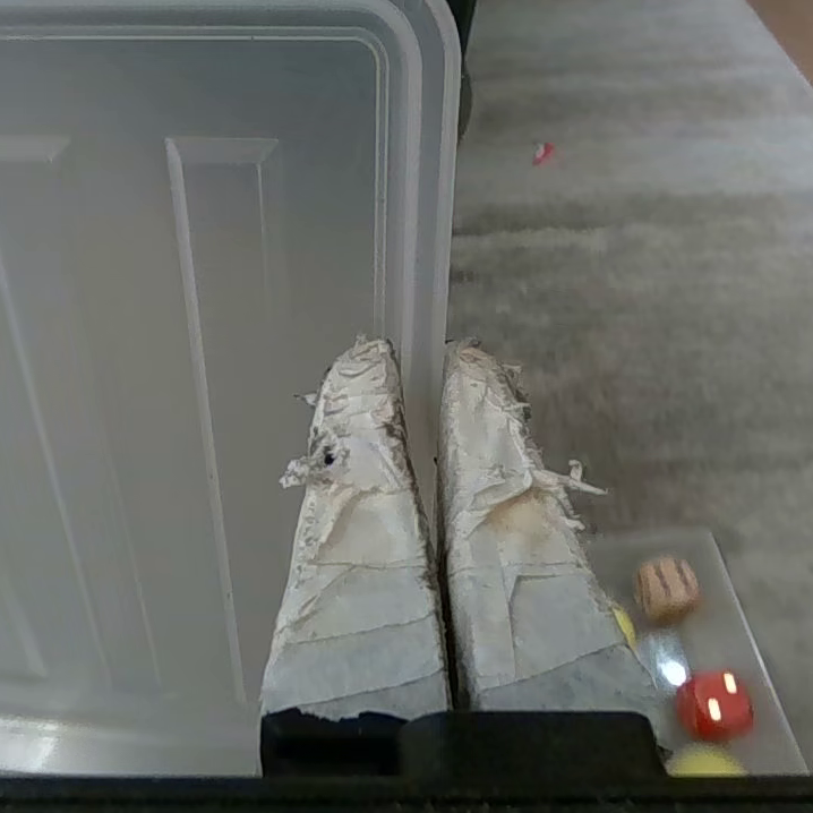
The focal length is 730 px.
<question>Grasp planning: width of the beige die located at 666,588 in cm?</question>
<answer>In reality, the beige die located at 666,588 is 5.7 centimetres wide.</answer>
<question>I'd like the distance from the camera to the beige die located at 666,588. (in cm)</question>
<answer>The distance from the camera to the beige die located at 666,588 is 69.0 centimetres.</answer>
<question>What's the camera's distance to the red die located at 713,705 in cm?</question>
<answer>The depth at the red die located at 713,705 is 62.7 centimetres.</answer>
